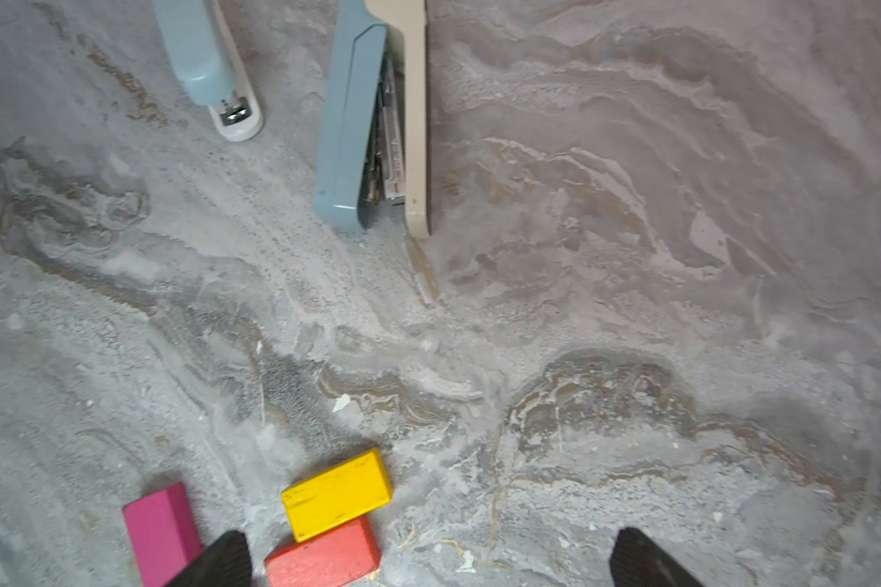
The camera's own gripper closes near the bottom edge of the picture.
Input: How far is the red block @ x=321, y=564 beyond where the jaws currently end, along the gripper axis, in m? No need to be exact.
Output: 0.08
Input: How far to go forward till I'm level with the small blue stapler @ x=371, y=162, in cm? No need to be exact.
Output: 18
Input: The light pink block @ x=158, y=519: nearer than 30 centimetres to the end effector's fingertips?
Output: Yep.
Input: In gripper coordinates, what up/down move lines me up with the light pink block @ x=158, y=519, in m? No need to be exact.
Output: down: 0.10
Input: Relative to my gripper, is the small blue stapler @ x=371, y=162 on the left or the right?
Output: left
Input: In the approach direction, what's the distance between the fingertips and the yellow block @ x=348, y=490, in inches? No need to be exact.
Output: 4
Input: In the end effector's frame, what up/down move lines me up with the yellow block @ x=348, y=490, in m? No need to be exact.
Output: down: 0.08
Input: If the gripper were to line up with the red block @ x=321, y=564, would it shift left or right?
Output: left
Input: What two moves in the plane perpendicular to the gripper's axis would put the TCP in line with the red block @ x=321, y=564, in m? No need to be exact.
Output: left: 0.07, down: 0.12
